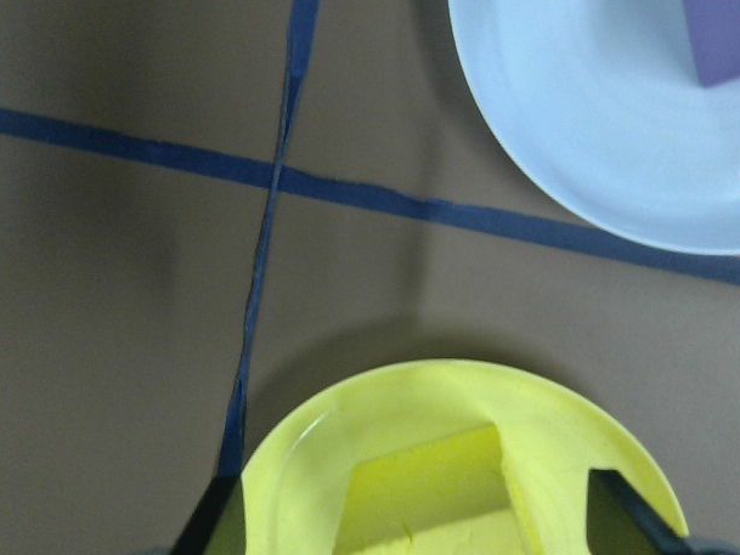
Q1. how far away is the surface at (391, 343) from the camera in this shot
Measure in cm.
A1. Close to 23.3 cm.

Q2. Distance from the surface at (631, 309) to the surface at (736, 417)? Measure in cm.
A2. I get 6.3 cm.

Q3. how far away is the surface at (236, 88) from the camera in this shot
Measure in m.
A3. Approximately 0.221 m.

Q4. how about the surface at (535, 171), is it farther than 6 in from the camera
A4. Yep

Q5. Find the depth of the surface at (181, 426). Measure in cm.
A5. Estimated at 25.0 cm.

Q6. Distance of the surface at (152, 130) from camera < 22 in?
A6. Yep

